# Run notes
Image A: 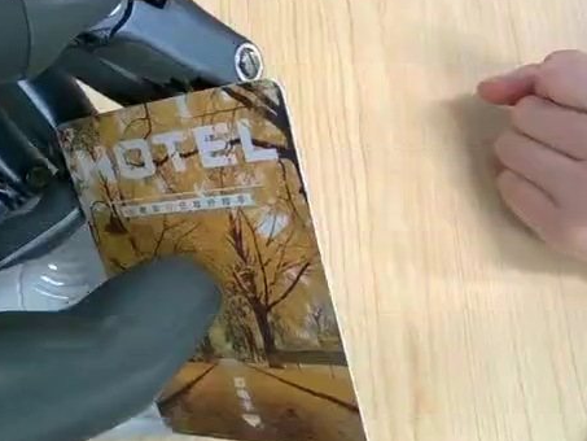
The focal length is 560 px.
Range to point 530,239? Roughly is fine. Around 24 cm.
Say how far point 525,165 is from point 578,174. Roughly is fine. About 2 cm.
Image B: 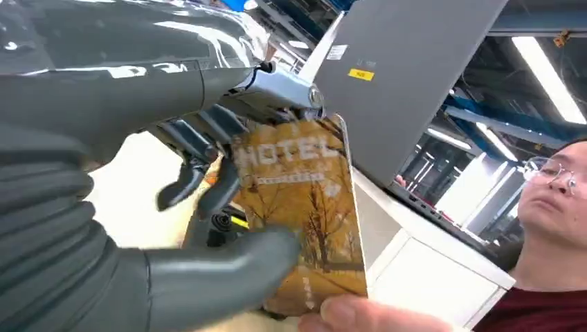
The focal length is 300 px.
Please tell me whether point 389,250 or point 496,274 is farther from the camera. Farther: point 496,274
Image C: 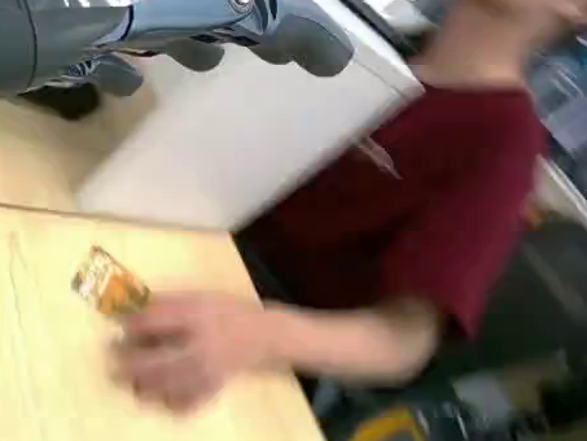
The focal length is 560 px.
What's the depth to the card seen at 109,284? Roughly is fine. The camera is 36 cm from the card seen at 109,284.
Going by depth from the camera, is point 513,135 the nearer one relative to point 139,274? no
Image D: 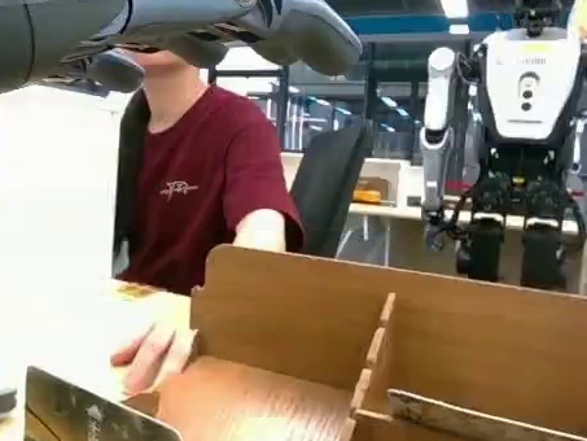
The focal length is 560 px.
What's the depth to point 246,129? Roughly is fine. The depth is 81 cm.
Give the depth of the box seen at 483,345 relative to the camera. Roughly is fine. Depth: 24 cm.
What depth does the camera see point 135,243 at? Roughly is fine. Roughly 87 cm.
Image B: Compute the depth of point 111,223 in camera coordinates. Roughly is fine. It's 39 cm away.
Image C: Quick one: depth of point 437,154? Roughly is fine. Estimated at 60 cm.
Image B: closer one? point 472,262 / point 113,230 It's point 472,262.
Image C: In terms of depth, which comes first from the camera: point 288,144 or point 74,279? Point 74,279, it seems.
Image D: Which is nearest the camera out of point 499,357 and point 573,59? It looks like point 499,357 is nearer.
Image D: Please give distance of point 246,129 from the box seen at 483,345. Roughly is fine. approx 61 cm
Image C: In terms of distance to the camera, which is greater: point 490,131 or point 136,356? Point 490,131 sits farther back.
